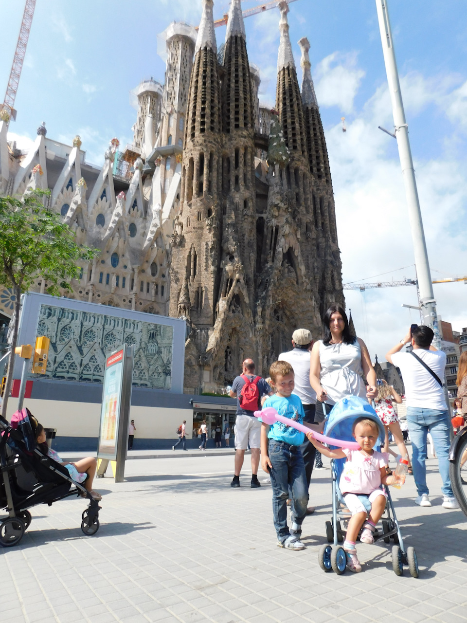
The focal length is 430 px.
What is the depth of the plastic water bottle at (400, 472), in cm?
270.1
